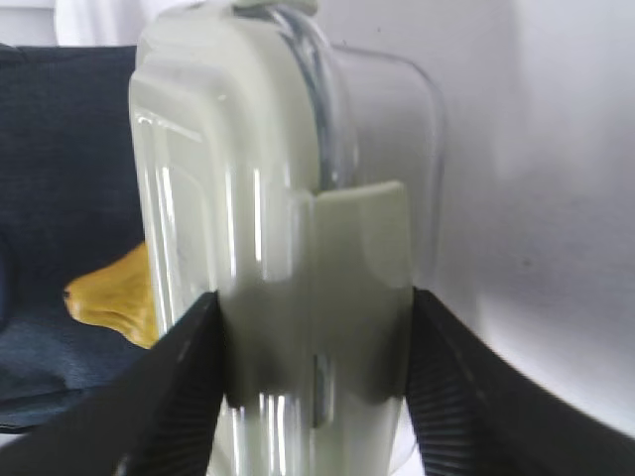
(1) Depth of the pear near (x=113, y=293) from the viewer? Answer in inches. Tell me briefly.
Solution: In camera coordinates, the pear near (x=113, y=293) has a depth of 10.5 in.
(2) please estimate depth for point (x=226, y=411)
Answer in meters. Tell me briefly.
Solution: The z-distance from the camera to point (x=226, y=411) is 0.106 m.
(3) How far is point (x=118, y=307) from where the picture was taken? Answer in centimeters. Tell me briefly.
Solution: Along the camera's viewing axis, point (x=118, y=307) is 26.8 cm out.
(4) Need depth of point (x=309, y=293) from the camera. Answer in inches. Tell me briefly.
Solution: Point (x=309, y=293) lies at roughly 3.2 in from the camera.
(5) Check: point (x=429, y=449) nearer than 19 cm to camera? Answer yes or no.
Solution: Yes
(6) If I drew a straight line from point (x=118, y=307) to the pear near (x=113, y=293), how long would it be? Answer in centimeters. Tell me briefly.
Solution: The segment joining point (x=118, y=307) and the pear near (x=113, y=293) has a length of 0.9 cm.
